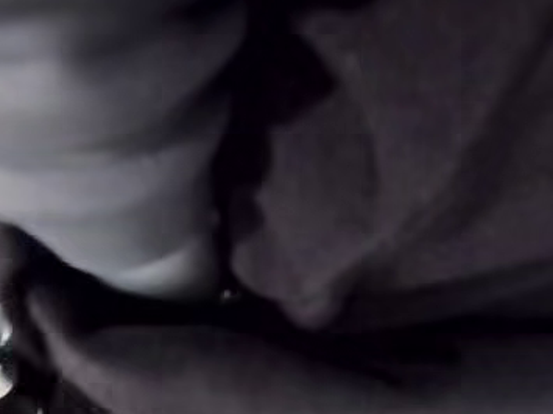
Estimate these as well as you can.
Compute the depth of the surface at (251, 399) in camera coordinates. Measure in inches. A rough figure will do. ~3 in
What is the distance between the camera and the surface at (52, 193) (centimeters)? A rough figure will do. ~8 cm
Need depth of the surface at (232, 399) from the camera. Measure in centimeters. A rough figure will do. ~8 cm
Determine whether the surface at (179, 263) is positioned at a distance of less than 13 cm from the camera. yes
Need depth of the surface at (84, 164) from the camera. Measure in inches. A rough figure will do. ~3 in
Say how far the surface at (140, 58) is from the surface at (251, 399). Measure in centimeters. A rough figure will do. ~5 cm
